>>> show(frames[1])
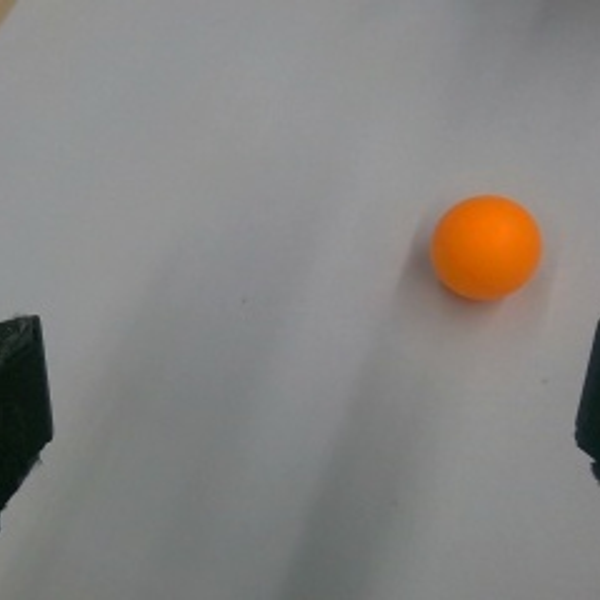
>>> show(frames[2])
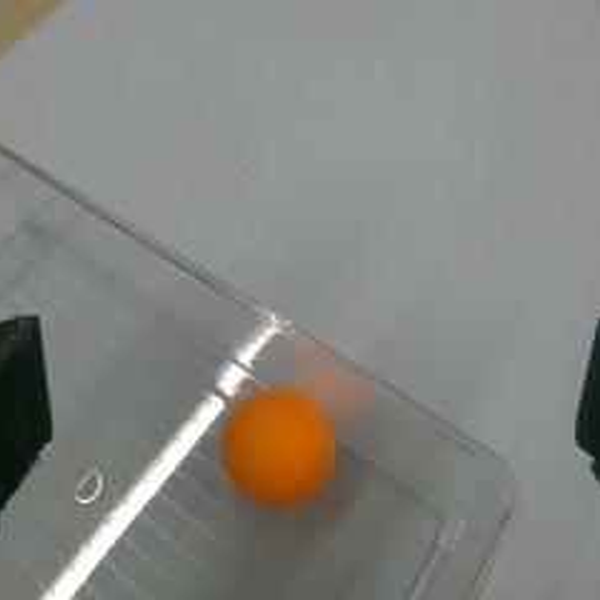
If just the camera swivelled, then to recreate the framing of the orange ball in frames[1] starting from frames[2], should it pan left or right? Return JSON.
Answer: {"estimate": "left"}
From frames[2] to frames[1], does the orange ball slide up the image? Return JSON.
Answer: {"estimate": "yes"}
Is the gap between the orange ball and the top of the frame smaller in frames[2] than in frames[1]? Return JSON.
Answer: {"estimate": "no"}
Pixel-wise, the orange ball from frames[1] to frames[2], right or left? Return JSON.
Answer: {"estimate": "left"}
